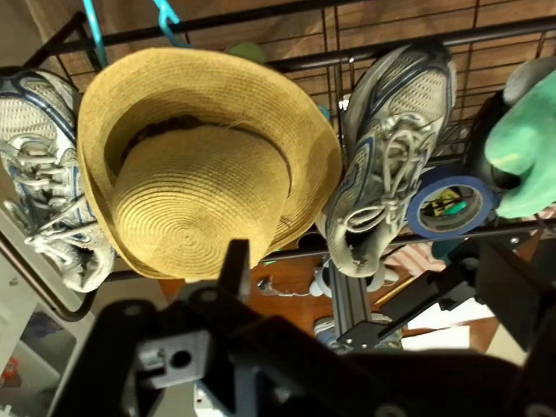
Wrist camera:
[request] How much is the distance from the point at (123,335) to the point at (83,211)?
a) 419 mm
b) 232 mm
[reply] a
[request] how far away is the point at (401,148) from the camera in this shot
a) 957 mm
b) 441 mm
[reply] b
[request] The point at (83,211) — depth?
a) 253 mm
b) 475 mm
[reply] b
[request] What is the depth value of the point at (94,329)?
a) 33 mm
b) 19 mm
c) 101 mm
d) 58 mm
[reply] c
